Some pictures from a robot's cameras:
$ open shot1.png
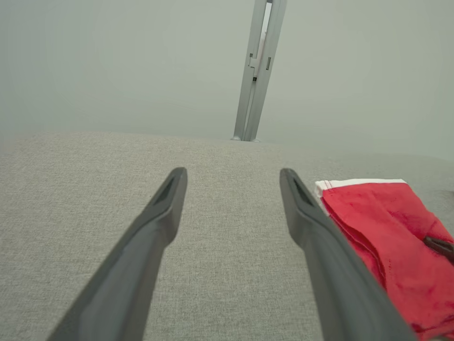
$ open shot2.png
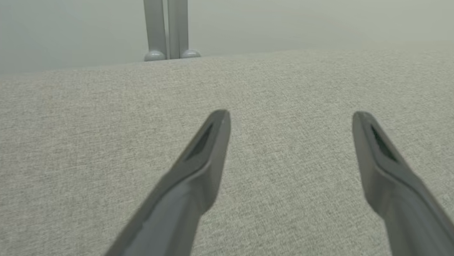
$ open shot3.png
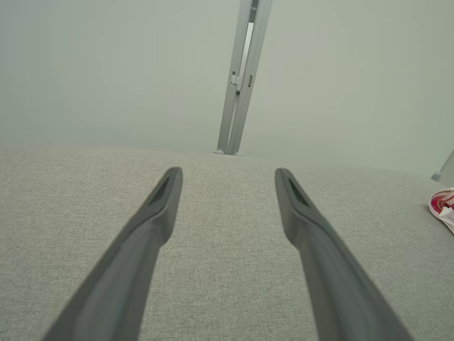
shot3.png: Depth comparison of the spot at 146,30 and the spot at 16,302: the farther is the spot at 146,30.
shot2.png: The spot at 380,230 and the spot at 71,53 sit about 60.8 cm from each other.
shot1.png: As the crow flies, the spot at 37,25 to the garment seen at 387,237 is 85.6 cm.
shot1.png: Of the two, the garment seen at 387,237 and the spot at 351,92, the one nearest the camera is the garment seen at 387,237.
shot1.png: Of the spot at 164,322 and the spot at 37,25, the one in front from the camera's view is the spot at 164,322.
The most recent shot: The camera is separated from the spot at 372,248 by 31.0 cm.
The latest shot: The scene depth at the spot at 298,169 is 48.8 cm.
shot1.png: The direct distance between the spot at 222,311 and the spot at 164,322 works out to 4.6 cm.
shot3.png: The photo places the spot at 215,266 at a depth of 24.4 cm.
